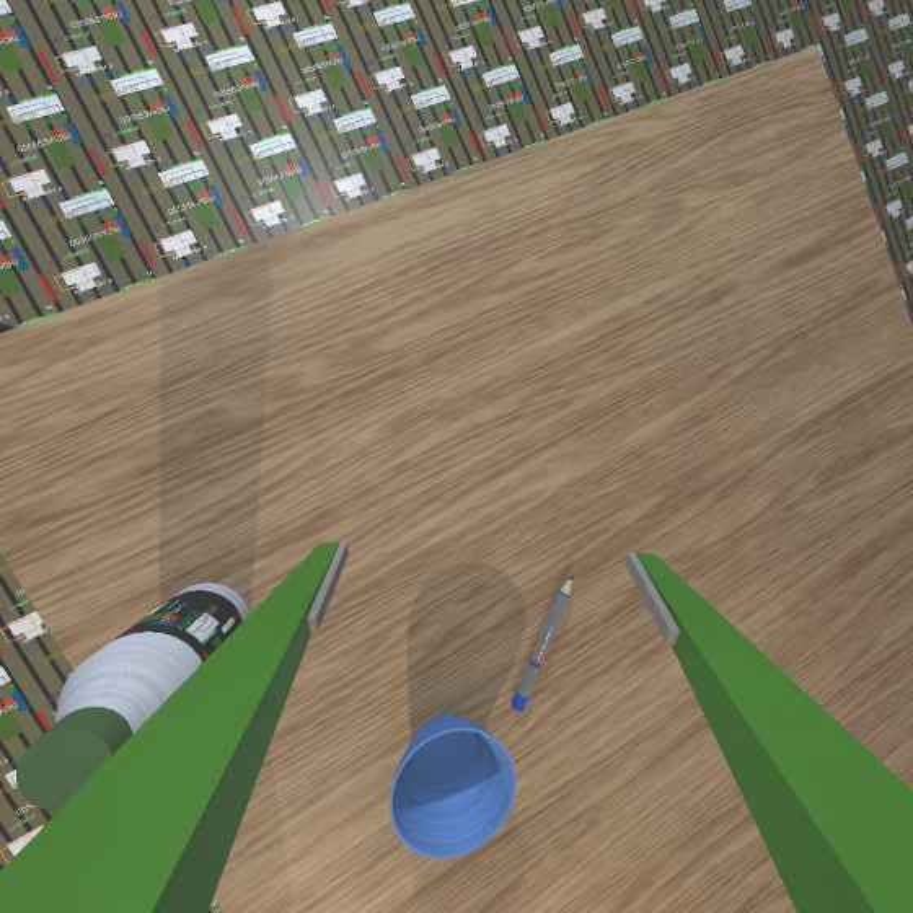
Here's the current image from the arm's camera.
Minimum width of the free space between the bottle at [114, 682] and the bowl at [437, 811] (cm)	12.5
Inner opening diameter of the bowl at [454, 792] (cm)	8.1
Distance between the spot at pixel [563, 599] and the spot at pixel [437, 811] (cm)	17.3
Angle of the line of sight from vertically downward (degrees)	12
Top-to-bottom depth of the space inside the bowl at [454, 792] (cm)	3.8
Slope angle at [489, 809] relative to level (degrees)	69
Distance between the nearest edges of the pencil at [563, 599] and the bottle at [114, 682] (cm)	20.3
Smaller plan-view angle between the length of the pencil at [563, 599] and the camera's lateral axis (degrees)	65
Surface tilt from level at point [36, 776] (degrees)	0
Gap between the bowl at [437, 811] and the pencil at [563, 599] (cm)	2.9
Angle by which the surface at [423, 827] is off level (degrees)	68
